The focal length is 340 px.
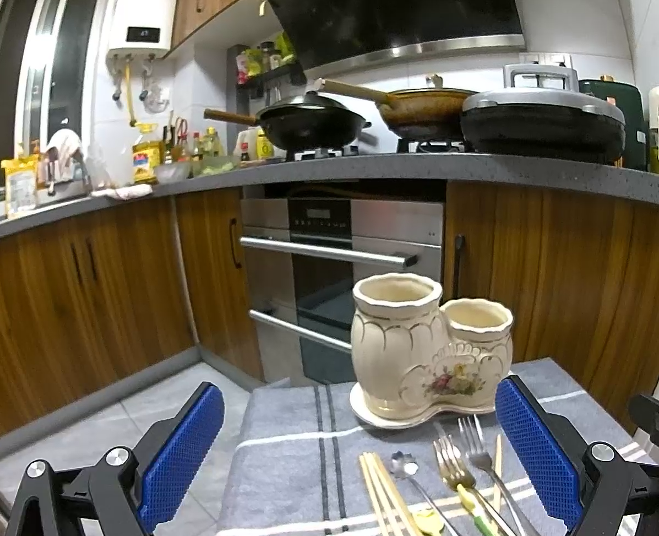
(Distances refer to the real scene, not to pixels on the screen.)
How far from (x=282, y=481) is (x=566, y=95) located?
60.4cm

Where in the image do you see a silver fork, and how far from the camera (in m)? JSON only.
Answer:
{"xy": [488, 465], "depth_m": 0.258}

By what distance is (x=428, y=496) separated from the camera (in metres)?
0.237

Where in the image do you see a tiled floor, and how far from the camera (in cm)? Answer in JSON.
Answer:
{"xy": [102, 426], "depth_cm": 95.2}

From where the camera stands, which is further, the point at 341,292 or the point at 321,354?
the point at 321,354

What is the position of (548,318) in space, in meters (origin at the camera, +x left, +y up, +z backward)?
(-0.356, -0.079, -0.468)

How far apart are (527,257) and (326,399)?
0.375 metres

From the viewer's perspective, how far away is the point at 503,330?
290mm

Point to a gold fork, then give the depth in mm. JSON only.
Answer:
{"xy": [452, 467], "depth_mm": 264}

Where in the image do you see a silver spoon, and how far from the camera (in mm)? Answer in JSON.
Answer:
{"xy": [445, 516], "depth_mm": 211}

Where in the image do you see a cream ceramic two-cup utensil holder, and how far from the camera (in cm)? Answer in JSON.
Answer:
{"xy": [430, 352], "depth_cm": 29.0}

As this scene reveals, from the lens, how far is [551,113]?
1.152 feet

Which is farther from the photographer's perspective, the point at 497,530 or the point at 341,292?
the point at 341,292

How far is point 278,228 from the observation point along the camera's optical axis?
33.11 inches

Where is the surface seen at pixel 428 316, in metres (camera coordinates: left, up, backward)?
(-0.088, -0.043, -0.290)

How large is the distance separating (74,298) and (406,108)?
3.905ft

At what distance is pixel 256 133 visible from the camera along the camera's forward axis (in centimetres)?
151.9

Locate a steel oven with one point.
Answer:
(339, 266)

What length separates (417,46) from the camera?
949 millimetres

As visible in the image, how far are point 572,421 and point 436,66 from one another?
113.1cm

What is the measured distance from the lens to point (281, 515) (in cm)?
22.7

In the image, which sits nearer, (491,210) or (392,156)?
(491,210)

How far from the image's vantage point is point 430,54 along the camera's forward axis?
3.213ft
